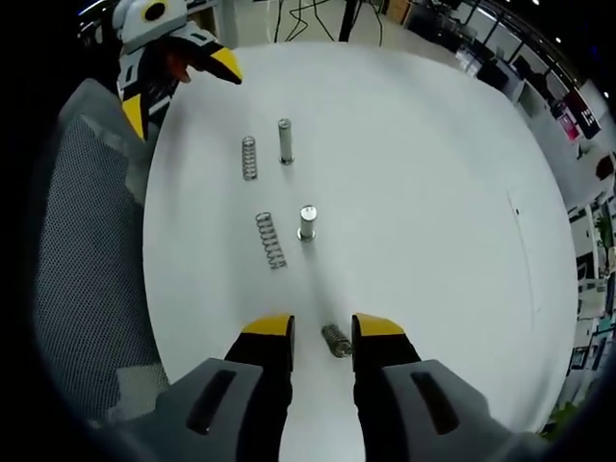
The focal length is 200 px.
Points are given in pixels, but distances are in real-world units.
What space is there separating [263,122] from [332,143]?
9.6 centimetres

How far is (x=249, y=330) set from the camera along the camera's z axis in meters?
0.087

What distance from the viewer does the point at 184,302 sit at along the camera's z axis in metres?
0.164

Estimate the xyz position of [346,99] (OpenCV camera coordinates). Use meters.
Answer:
(0.048, -0.196, 0.265)

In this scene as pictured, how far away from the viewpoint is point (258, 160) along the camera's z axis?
21.7cm

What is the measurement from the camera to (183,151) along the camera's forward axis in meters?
0.215

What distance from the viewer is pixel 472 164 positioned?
10.17 inches

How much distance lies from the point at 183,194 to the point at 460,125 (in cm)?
47.8

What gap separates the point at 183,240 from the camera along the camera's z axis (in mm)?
183

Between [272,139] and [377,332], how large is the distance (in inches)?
9.02

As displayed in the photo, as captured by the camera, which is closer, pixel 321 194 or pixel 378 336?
pixel 378 336

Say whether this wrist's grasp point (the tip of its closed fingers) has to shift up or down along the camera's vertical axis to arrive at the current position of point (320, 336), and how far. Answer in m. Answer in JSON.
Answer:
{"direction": "down", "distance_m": 0.037}

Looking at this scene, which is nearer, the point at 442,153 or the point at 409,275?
the point at 409,275

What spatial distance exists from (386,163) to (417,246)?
0.107 meters

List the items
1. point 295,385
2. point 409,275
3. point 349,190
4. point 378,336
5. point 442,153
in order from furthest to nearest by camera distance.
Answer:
point 442,153 → point 349,190 → point 409,275 → point 295,385 → point 378,336

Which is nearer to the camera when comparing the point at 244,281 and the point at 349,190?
the point at 244,281

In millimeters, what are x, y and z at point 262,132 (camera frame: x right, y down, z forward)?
(-67, -120, 230)

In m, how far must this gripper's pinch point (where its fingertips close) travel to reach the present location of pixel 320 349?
0.063

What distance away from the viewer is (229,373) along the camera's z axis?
0.053 meters

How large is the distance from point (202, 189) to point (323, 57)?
35.6 cm

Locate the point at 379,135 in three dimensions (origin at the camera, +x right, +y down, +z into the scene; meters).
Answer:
(0.087, -0.125, 0.246)

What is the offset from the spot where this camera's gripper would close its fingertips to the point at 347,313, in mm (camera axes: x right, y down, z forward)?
(26, 17, 51)

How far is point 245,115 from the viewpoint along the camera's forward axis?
0.238m

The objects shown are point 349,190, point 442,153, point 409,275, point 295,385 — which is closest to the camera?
point 295,385

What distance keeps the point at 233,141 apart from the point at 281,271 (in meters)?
0.168

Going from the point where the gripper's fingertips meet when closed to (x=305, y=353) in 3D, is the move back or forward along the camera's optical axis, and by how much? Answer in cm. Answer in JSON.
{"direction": "forward", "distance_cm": 3.6}

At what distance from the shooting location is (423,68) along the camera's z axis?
0.355m
